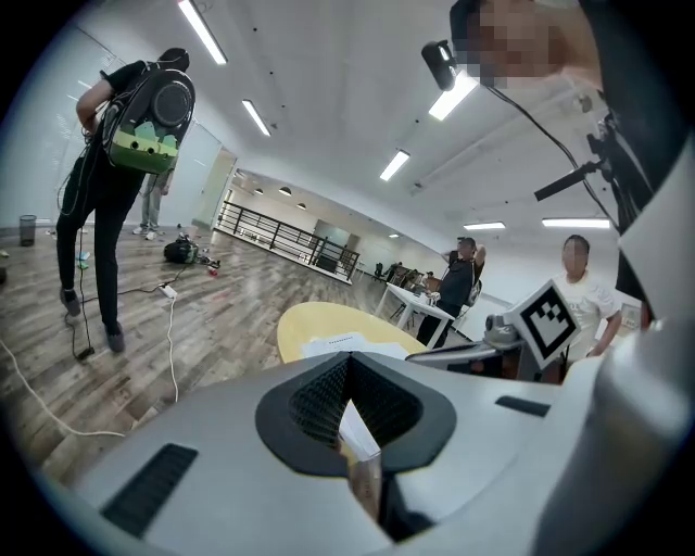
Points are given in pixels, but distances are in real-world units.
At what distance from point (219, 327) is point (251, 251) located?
10.686 feet

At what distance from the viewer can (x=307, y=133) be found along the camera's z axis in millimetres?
3635

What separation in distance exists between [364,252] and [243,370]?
17.014 feet

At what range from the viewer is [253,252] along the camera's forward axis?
383.9 cm

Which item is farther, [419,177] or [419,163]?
[419,177]

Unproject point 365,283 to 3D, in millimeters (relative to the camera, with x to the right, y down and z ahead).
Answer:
(593, 313, 5638)

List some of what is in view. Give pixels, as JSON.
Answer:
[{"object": "book", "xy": [346, 343]}, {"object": "green backpack", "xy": [148, 135]}]

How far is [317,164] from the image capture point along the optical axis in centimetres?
430.2

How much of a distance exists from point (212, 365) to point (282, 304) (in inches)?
49.07

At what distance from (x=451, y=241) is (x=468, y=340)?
3.288 metres

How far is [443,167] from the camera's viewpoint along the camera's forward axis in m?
2.866

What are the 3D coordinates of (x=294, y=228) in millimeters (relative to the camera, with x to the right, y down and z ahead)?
(-1680, -1462, 4929)

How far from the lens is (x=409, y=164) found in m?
3.472

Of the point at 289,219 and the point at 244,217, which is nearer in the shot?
the point at 244,217

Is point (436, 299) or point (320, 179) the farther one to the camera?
point (320, 179)

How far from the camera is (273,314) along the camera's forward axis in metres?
1.709

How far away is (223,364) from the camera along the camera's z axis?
33.22 inches

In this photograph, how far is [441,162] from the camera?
2.884 m
